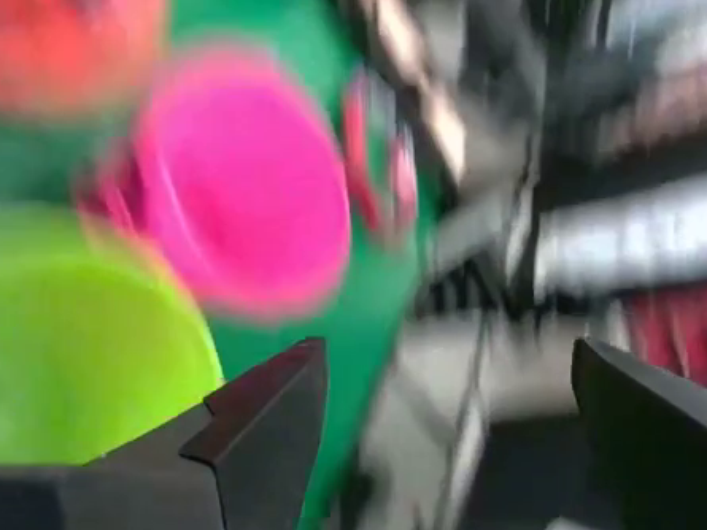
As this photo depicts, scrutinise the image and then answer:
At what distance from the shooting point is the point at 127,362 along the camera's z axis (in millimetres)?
270

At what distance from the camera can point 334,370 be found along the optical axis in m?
0.509

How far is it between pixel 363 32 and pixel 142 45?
1.495 ft

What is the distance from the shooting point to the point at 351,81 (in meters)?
0.632

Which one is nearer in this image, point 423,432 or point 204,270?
point 204,270

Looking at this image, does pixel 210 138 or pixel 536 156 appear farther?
pixel 536 156

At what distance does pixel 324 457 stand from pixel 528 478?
1934mm

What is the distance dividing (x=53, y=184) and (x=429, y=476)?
1.934 meters

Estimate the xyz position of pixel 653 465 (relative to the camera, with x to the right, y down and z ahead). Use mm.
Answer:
(46, 31, 73)

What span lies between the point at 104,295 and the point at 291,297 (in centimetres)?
10.4

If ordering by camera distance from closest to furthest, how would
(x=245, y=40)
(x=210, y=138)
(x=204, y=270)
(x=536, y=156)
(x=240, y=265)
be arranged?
(x=204, y=270)
(x=210, y=138)
(x=240, y=265)
(x=245, y=40)
(x=536, y=156)

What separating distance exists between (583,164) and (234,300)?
0.536 meters

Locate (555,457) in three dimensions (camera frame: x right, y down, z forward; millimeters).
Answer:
(869, 833, 2113)

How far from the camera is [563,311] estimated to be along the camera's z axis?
0.740m

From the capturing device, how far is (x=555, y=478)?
2.030m

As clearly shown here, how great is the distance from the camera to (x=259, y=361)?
1.441 ft

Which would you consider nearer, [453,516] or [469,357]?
[453,516]

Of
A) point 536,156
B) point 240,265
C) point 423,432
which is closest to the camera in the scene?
point 240,265

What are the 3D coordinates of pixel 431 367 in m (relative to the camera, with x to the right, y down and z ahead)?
(0.327, 0.427, 2.113)

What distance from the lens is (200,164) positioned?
15.03 inches

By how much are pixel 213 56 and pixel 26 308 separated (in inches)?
11.79

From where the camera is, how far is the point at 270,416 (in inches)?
2.96

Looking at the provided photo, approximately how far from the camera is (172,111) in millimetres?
283
